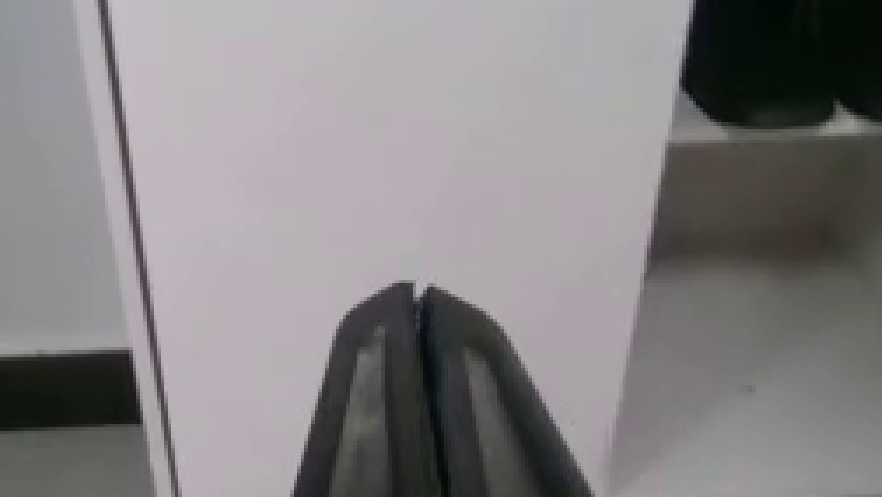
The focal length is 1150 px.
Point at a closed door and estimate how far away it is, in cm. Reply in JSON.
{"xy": [400, 47], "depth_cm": 45.8}
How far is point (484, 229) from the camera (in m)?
0.512
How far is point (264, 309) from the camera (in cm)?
53.1
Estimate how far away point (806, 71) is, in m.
0.575
